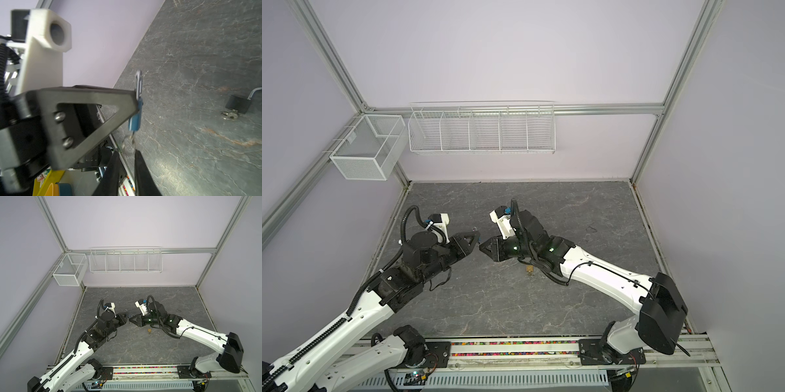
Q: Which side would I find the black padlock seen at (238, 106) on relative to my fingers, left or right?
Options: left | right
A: right
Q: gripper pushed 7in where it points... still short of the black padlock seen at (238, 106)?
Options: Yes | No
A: No
